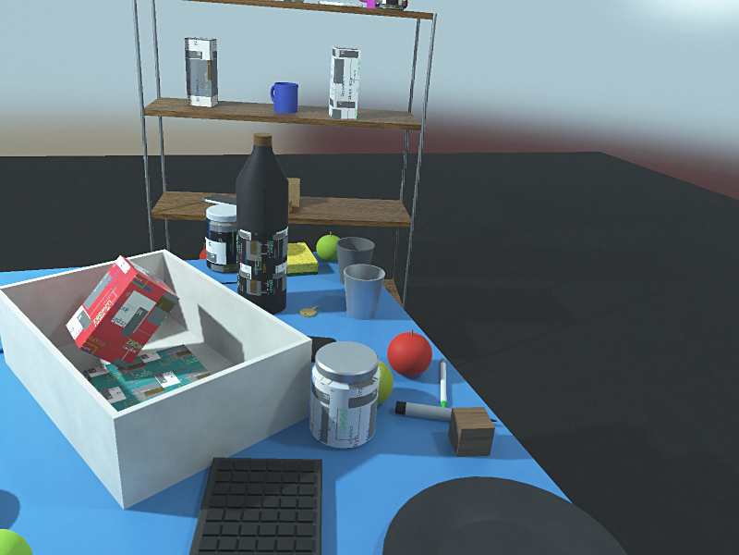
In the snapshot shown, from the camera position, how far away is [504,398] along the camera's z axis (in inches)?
87.68

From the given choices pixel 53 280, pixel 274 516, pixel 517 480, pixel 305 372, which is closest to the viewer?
pixel 274 516

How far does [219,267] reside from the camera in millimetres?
1237

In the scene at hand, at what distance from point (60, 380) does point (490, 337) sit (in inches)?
83.29

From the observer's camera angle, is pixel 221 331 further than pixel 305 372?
Yes

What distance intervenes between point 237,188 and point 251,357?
295 millimetres

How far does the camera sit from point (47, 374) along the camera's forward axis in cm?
75.6

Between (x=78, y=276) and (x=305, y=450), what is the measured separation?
1.468 feet

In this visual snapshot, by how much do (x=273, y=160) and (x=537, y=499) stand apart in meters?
0.645

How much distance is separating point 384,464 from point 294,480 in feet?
0.396

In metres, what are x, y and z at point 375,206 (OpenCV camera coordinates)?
(0.020, -0.241, 2.100)

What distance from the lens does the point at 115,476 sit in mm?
662

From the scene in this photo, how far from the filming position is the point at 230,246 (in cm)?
122.2

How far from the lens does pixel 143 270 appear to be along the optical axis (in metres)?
0.909

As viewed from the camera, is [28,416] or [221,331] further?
[221,331]

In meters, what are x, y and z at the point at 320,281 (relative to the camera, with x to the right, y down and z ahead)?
(-0.100, 0.008, 1.246)

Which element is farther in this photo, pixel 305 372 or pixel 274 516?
pixel 305 372

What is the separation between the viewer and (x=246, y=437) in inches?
30.16

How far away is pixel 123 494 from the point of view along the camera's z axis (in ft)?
2.164

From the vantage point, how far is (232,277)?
1.232 metres

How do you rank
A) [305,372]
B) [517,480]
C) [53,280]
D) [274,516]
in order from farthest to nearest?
[53,280]
[305,372]
[517,480]
[274,516]

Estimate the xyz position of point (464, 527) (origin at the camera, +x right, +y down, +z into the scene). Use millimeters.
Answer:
(104, 273, 674)

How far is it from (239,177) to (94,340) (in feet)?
1.143
